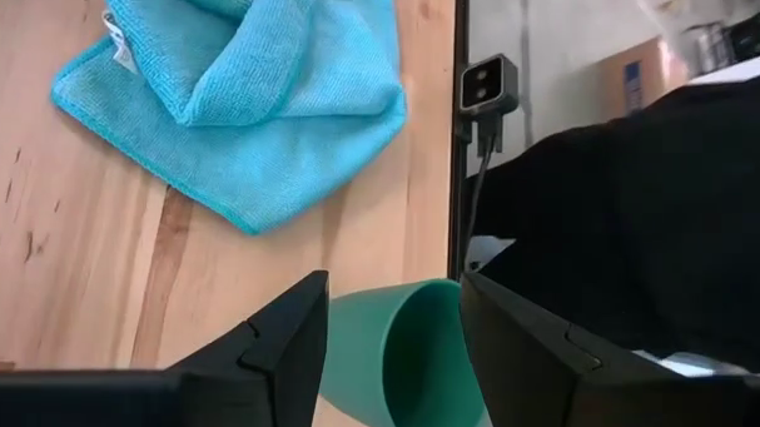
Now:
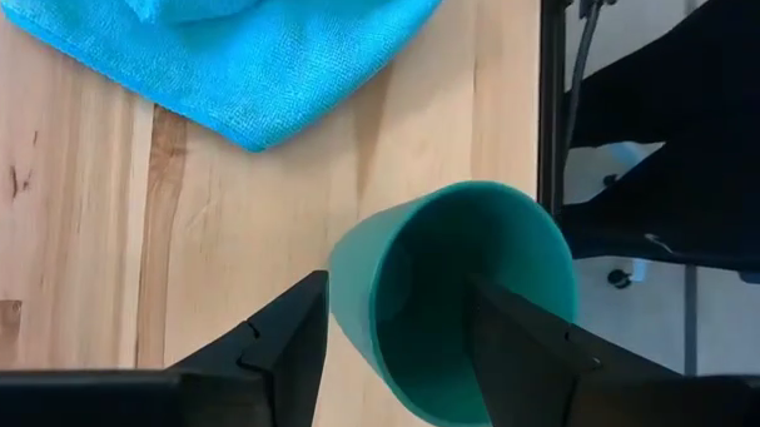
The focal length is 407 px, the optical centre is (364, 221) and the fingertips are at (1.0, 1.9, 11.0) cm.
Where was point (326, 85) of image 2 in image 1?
[311, 188]
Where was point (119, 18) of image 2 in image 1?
[149, 114]
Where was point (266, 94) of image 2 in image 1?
[264, 190]
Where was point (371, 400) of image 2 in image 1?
out of view
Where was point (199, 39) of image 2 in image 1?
[213, 141]
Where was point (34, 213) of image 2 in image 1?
[44, 276]
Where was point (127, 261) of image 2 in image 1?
[125, 325]
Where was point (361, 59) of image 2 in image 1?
[338, 170]
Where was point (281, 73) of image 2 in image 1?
[277, 175]
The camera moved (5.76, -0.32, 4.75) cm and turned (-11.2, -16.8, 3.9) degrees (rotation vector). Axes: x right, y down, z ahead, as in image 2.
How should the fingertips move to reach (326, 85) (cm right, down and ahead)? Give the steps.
In image 1: (311, 188)
Lens distortion: small
Without the rotation = (311, 188) rotated by (11.2, 16.8, -3.9) degrees = (427, 104)
Shift in x = 427 - 326 = 101 px
Pixels from centre = 427 - 364 = 63 px
Depth = (focal length * move right - pixels from centre * move ahead) / shift = (407 * 5.76 - 63 * 4.75) / 101 = (2344.32 - 299.25) / 101 = 2045.07 / 101 = 20.2 cm
Right of the camera = (x - centre x) * depth / focal length = (326 - 364) * 20.2 / 407 = -1.9 cm
Down from the camera = (y - centre y) * depth / focal length = (85 - 221) * 20.2 / 407 = -6.7 cm
Offset = (right, down, depth) - fingertips = (-1.9, -6.7, 20.2) - (1.0, 1.9, 11.0) = (-2.9, -8.6, 9.2) cm
Would the fingertips close on that exact spot? no
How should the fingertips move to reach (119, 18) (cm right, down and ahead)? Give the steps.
In image 1: (149, 114)
Lens distortion: small
Without the rotation = (149, 114) rotated by (11.2, 16.8, -3.9) degrees = (267, 50)
Shift in x = 267 - 119 = 148 px
Pixels from centre = 267 - 364 = -97 px
Depth = (focal length * move right - pixels from centre * move ahead) / shift = (407 * 5.76 - (-97) * 4.75) / 148 = (2344.32 - (-460.75)) / 148 = 2805.07 / 148 = 19.0 cm
Right of the camera ~ -11.6 cm
Down from the camera ~ -9.7 cm
Offset = (right, down, depth) - fingertips = (-11.6, -9.7, 19.0) - (1.0, 1.9, 11.0) = (-12.6, -11.6, 8.0) cm
Would the fingertips close on that exact spot? no
